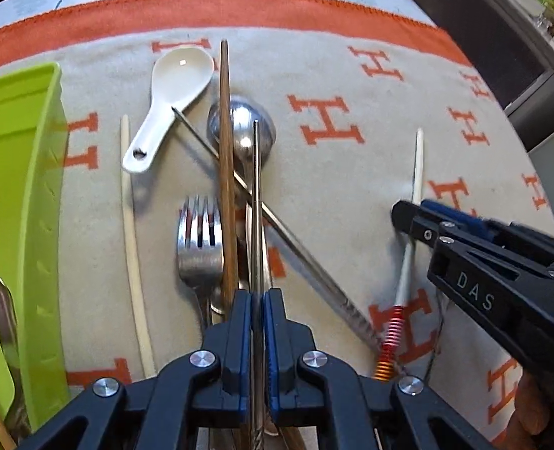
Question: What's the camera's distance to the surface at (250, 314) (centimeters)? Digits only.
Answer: 11.1

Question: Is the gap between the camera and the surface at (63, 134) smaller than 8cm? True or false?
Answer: false

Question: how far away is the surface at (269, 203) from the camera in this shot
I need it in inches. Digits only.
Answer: 6.8

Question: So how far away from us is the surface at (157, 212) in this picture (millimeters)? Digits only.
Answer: 154

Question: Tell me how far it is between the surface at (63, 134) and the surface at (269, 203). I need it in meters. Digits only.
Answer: 0.131

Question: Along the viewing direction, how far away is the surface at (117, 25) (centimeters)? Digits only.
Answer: 19.9

